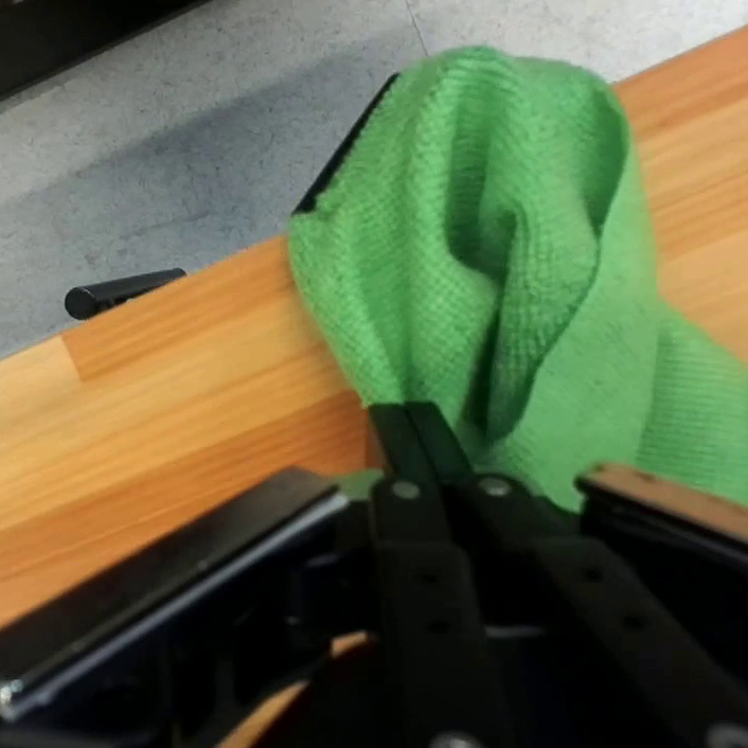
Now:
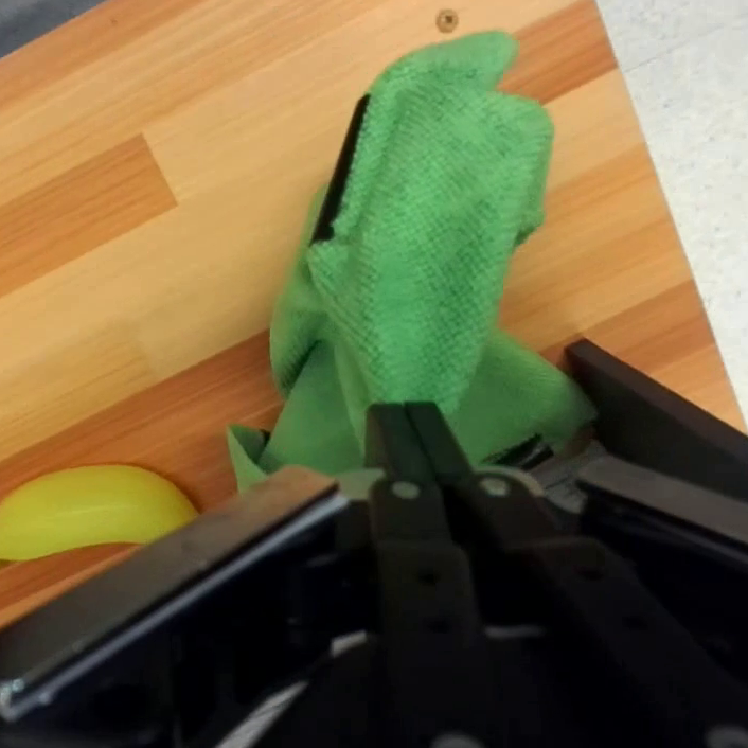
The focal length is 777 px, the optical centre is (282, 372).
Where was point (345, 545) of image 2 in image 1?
on the gripper
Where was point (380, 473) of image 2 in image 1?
on the gripper
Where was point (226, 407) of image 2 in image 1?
hidden
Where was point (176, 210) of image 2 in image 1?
hidden
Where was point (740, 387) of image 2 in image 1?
out of view
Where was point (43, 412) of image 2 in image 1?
hidden
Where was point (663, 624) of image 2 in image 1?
on the gripper
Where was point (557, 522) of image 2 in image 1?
on the gripper
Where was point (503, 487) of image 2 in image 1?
on the gripper
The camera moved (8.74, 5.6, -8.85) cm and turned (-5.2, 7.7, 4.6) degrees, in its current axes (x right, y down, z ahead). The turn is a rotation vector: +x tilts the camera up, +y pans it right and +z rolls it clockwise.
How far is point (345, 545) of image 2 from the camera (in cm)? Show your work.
Match in image 1: it moves with the camera, so can't triangulate
Depth ≈ 12.2 cm
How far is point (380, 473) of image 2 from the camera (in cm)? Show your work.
Match in image 1: it moves with the camera, so can't triangulate
Depth ≈ 13.8 cm
